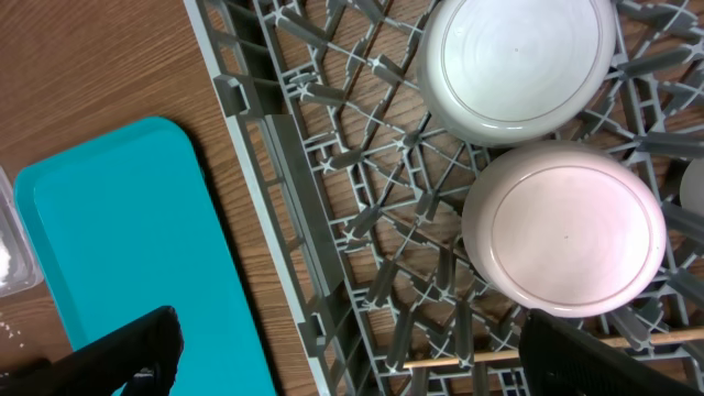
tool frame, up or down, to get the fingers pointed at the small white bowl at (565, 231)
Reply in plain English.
Move the gripper down.
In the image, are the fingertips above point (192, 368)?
Yes.
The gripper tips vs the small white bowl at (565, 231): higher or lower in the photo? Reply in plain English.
The gripper tips are lower in the photo.
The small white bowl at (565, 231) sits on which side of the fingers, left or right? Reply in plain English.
Right, judging by the image.
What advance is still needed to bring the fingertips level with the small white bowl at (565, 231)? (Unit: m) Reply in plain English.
Still 0.106 meters.
